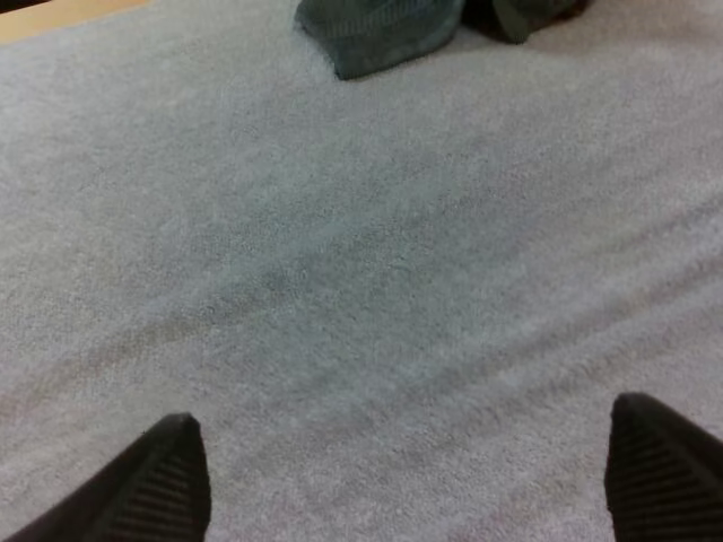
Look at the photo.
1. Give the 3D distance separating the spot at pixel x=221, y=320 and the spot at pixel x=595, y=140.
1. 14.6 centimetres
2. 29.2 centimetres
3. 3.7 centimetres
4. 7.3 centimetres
2. 29.2 centimetres
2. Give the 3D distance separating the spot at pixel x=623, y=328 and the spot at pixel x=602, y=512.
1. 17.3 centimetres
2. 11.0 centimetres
2. 11.0 centimetres
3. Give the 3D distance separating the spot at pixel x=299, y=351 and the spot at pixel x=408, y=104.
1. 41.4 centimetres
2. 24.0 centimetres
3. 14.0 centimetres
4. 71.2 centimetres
2. 24.0 centimetres
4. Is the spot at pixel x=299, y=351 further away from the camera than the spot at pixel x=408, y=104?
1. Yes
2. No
2. No
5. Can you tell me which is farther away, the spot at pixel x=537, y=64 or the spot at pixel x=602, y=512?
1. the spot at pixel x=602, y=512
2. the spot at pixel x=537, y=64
2. the spot at pixel x=537, y=64
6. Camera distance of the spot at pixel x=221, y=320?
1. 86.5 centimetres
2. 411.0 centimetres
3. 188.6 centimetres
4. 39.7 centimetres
4. 39.7 centimetres
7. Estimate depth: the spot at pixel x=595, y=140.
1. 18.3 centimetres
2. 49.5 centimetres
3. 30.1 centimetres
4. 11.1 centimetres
2. 49.5 centimetres
